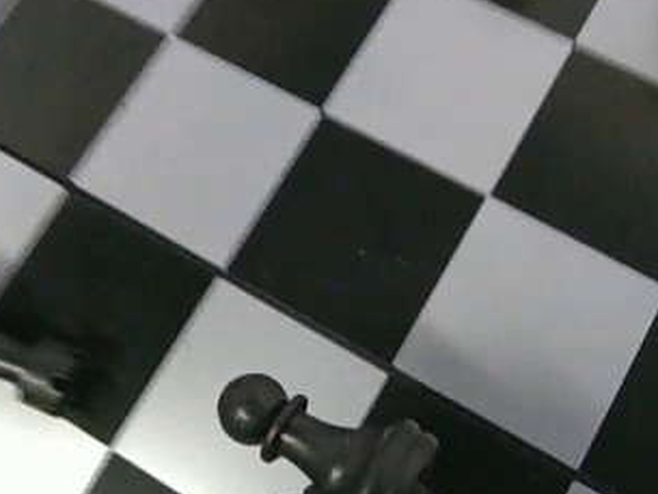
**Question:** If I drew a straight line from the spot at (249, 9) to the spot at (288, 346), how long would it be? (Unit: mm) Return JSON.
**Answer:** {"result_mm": 61}

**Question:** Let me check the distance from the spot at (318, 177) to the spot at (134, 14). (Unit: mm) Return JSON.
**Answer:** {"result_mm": 47}

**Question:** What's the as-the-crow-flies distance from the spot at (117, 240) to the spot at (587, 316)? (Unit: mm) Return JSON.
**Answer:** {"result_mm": 77}

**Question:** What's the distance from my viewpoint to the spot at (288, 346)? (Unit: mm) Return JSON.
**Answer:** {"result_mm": 133}

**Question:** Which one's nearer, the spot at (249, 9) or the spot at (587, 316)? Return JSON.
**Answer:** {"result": "spot at (587, 316)"}

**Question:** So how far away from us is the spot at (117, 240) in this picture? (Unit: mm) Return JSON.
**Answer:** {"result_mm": 141}

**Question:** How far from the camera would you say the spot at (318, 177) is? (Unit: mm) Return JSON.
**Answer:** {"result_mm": 141}

